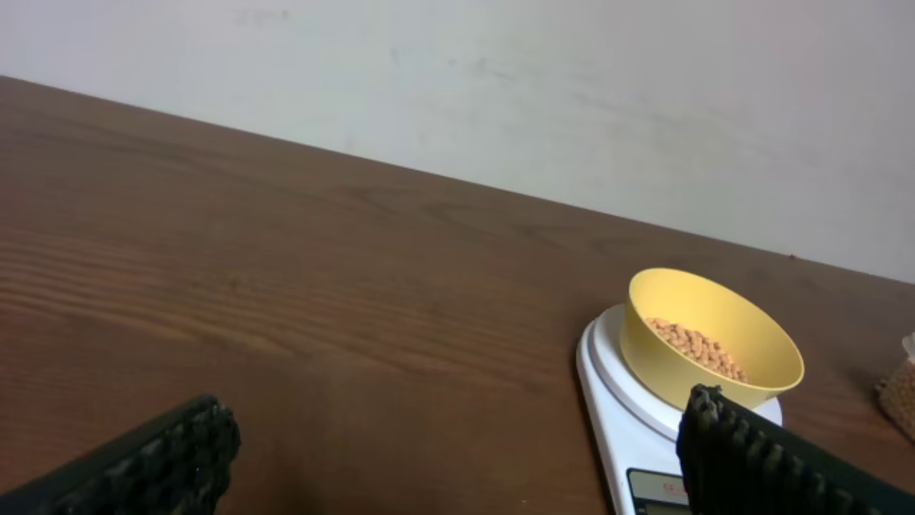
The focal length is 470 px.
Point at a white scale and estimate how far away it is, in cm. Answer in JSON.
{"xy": [634, 419], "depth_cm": 30.3}
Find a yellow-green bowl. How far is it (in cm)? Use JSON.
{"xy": [675, 295], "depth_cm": 37.0}
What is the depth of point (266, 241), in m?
0.40
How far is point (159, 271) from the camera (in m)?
0.34
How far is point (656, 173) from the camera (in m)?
0.63
